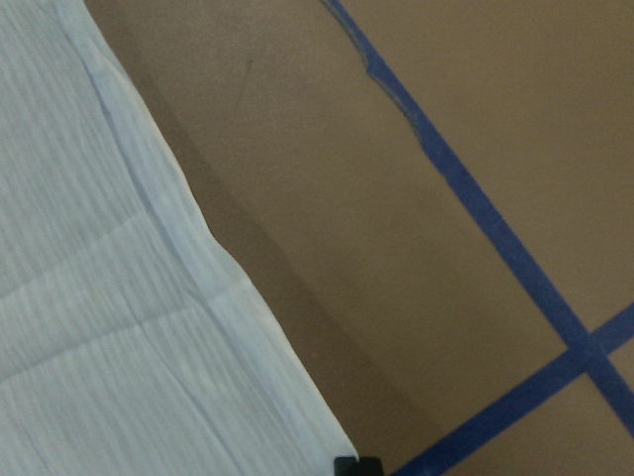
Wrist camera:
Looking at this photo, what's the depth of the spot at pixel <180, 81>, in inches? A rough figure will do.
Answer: 8
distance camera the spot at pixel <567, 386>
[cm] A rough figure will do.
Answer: 17
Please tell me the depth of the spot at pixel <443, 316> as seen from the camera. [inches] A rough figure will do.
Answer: 7
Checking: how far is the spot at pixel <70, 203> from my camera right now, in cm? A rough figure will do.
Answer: 19
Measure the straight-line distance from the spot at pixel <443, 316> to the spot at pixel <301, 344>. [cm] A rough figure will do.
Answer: 6
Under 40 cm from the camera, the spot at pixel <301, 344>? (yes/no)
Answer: Yes.
